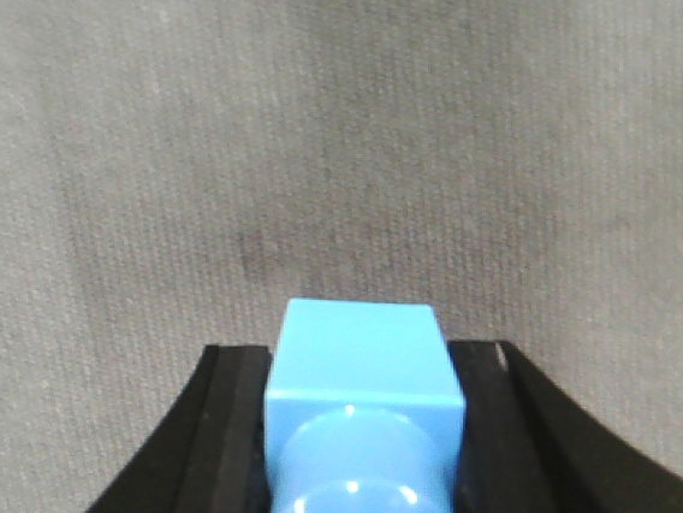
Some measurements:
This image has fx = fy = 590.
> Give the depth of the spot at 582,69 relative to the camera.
~0.150 meters
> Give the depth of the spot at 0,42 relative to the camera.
~0.154 meters
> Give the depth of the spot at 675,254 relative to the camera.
~0.158 meters
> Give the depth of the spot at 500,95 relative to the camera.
~0.152 meters
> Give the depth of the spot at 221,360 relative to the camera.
~0.103 meters
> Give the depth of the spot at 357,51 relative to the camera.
~0.151 meters
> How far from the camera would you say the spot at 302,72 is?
~0.153 meters
